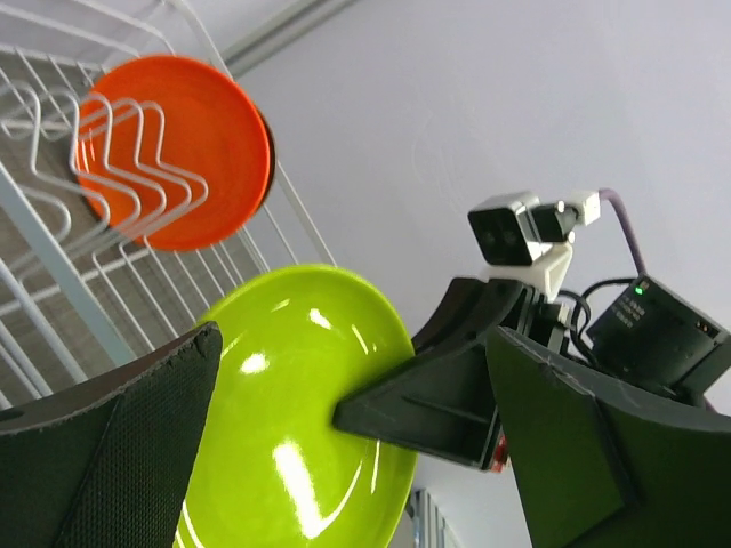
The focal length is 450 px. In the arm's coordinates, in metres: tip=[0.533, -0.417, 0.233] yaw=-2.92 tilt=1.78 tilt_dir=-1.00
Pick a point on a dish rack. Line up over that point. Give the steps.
Dish rack: at (93, 299)
Going straight down, the gripper lands at: (229, 397)
Error right in the image ≈ -0.052 m
Error up in the image ≈ 0.027 m
Image right, in the arm's axes = (cos(yaw), sin(yaw)) = (cos(-2.92), sin(-2.92)) = (-0.976, -0.220)
Image up, in the arm's axes = (-sin(yaw), cos(yaw)) = (0.220, -0.976)
Move = error right × image right + error up × image up = -0.052 × (-0.976, -0.220) + 0.027 × (0.220, -0.976) = (0.057, -0.015) m
Target = tip + move = (0.533, -0.417) + (0.057, -0.015) = (0.590, -0.432) m
Length of the move = √(0.057² + (-0.015)²) = 0.059 m
Lined up to begin with (within 0.02 m)? 0.059 ≥ 0.02, so no
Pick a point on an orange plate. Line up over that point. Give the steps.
Orange plate: at (214, 139)
Going straight down, the gripper lands at: (229, 397)
Error right in the image ≈ -0.077 m
Error up in the image ≈ 0.247 m
Image right, in the arm's axes = (cos(yaw), sin(yaw)) = (cos(-2.92), sin(-2.92)) = (-0.976, -0.220)
Image up, in the arm's axes = (-sin(yaw), cos(yaw)) = (0.220, -0.976)
Move = error right × image right + error up × image up = -0.077 × (-0.976, -0.220) + 0.247 × (0.220, -0.976) = (0.129, -0.224) m
Target = tip + move = (0.533, -0.417) + (0.129, -0.224) = (0.662, -0.641) m
Length of the move = √(0.129² + (-0.224)²) = 0.258 m
Lined up to begin with (within 0.02 m)? 0.258 ≥ 0.02, so no
